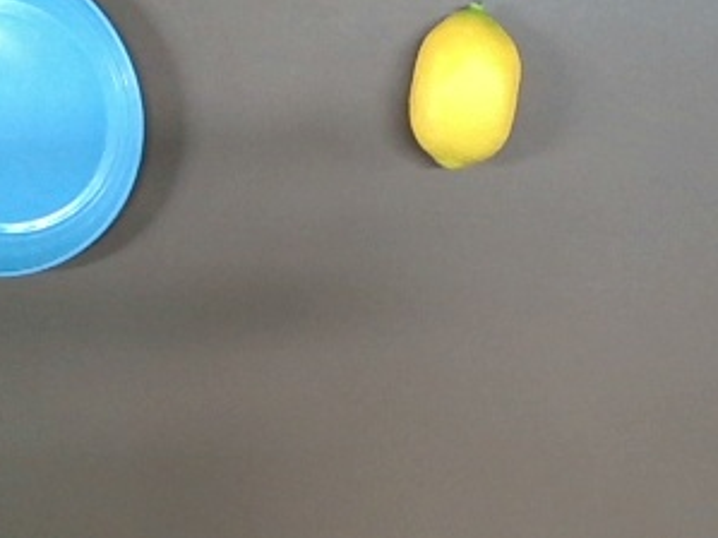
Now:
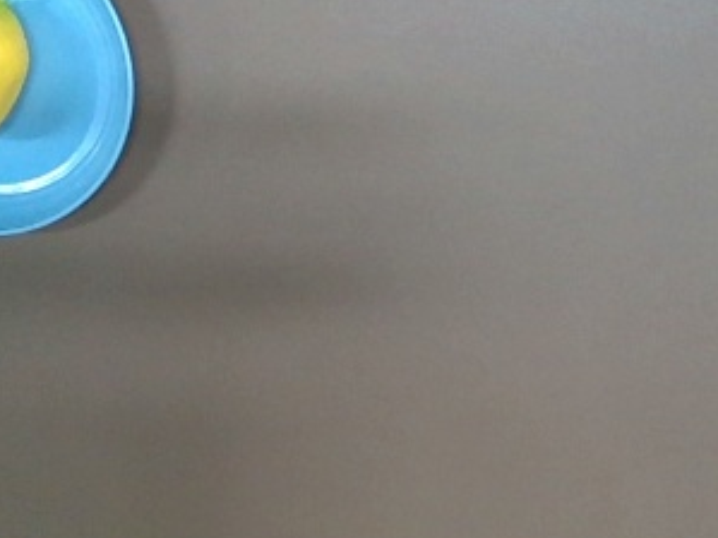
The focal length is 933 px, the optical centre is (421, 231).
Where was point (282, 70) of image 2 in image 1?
[294, 92]
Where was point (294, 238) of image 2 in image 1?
[314, 264]
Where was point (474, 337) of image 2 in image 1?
[504, 356]
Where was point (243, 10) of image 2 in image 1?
[252, 33]
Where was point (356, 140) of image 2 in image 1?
[373, 160]
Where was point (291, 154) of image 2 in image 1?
[308, 178]
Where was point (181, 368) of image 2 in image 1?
[205, 402]
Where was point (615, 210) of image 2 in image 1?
[644, 217]
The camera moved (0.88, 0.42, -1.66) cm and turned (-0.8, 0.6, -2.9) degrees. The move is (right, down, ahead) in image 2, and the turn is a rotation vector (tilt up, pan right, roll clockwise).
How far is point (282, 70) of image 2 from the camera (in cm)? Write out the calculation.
Same point in image 1: (294, 92)
Lens distortion: small
With the camera's turn undone = (294, 92) rotated by (0.8, -0.6, 2.9) degrees = (291, 72)
Shift in x = 291 − 282 = 9 px, too small to triangulate
Depth ≈ 58.5 cm
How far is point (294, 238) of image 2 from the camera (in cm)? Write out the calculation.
Same point in image 1: (314, 264)
Lens distortion: small
With the camera's turn undone = (314, 264) rotated by (0.8, -0.6, 2.9) degrees = (303, 245)
Shift in x = 303 − 294 = 9 px, too small to triangulate
Depth ≈ 61.2 cm
